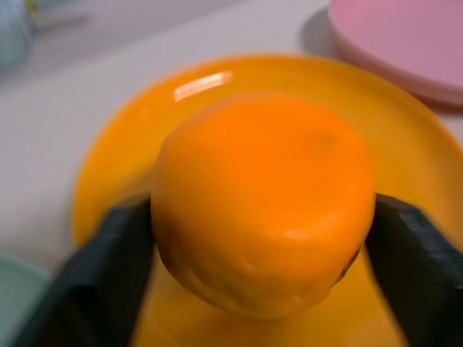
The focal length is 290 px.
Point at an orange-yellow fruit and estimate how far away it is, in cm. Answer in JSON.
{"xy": [263, 202], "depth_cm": 6.8}
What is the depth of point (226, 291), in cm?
7.2
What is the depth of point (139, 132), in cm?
17.4
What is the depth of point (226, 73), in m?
0.199
